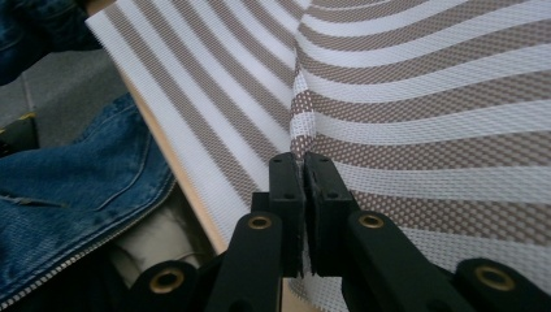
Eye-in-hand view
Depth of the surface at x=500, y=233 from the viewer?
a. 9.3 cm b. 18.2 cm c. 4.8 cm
a
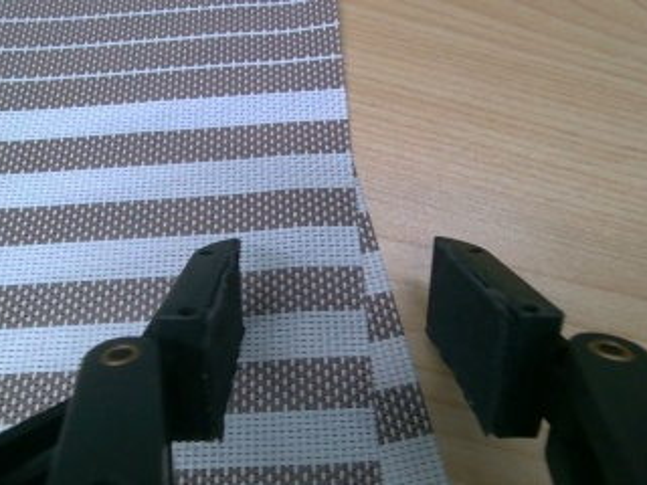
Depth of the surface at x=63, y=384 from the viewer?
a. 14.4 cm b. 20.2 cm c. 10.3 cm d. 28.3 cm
c
